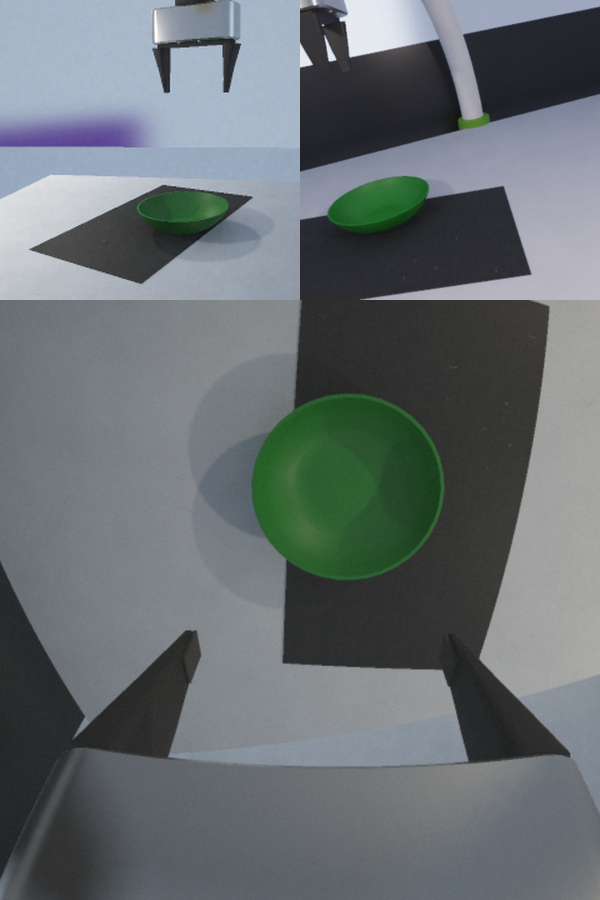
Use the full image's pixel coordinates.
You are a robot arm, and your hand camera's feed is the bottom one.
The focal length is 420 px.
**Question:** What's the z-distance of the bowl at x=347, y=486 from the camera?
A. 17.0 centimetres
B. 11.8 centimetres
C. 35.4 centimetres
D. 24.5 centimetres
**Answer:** C

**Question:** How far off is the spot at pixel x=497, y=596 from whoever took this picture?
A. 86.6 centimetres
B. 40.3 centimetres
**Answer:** B

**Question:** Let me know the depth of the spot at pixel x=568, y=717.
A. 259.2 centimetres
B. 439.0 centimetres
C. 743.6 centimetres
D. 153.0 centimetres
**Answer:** D

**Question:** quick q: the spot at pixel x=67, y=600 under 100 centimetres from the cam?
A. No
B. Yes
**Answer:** B

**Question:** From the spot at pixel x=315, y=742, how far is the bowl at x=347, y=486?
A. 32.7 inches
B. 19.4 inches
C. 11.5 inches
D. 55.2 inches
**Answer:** D

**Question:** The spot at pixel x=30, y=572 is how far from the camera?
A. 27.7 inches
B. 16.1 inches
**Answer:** B

